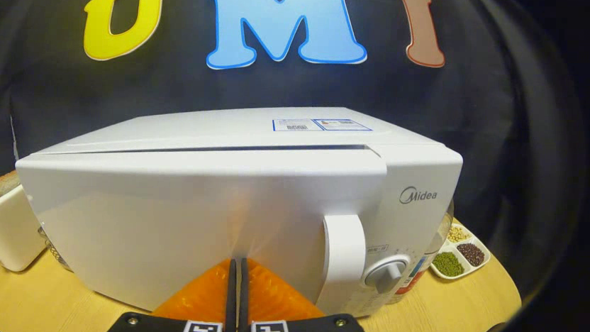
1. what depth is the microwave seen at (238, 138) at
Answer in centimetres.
about 15.8 cm
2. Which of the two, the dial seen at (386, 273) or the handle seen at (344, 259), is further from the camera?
the dial
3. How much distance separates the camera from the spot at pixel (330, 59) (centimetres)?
about 44.9 cm
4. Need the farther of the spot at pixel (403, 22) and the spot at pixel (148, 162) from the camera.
the spot at pixel (403, 22)
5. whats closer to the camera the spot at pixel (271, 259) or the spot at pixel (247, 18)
the spot at pixel (271, 259)
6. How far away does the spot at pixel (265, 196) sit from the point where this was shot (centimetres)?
about 12.0 cm
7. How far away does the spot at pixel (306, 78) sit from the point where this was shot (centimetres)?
about 46.5 cm
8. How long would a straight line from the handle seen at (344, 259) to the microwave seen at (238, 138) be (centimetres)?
about 11.2 cm
